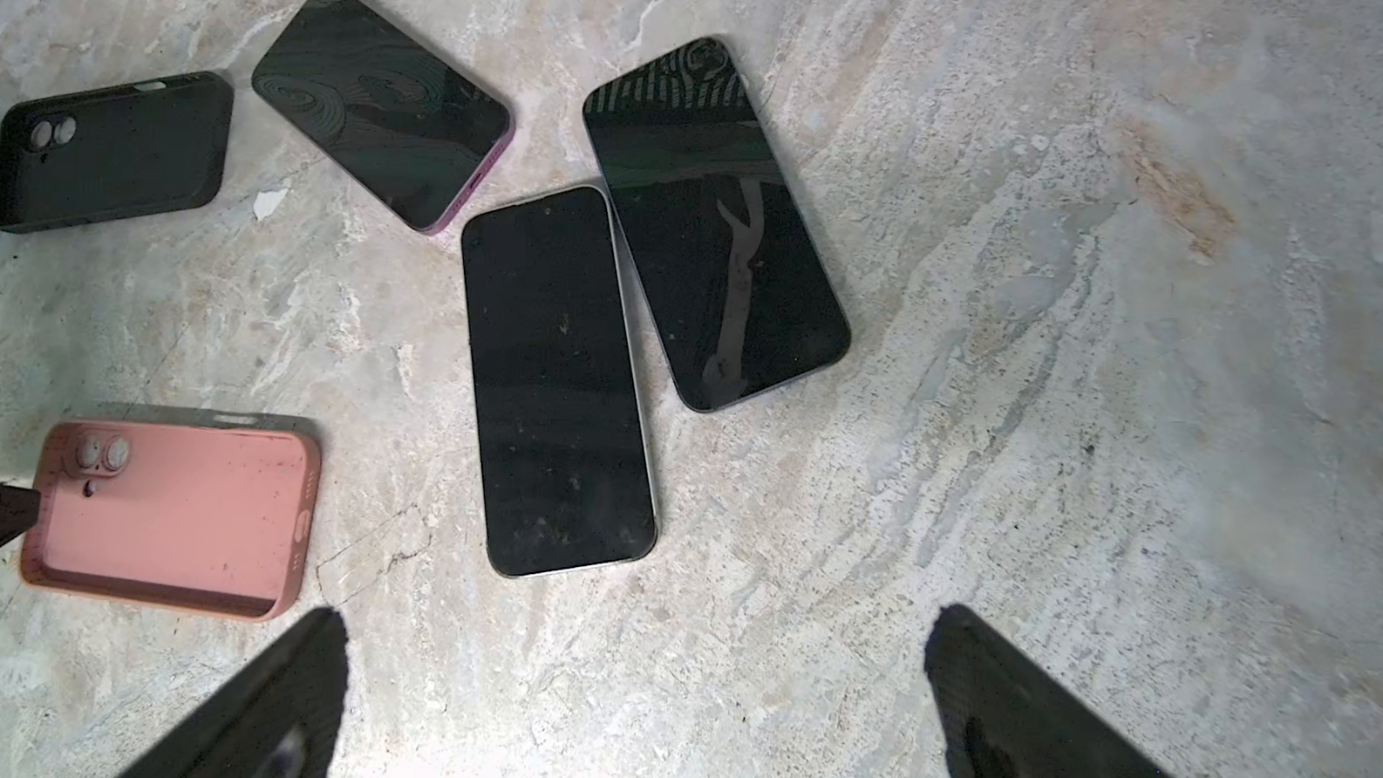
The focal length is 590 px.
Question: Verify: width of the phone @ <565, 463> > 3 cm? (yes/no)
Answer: Yes.

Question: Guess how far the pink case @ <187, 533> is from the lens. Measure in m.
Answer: Approximately 0.272 m.

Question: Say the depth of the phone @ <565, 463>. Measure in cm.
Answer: Close to 23.7 cm.

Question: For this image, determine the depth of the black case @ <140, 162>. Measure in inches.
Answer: 13.0 in, roughly.

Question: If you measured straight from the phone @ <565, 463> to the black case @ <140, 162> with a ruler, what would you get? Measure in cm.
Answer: Estimated: 29.8 cm.

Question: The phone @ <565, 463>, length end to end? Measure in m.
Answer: 0.145 m.

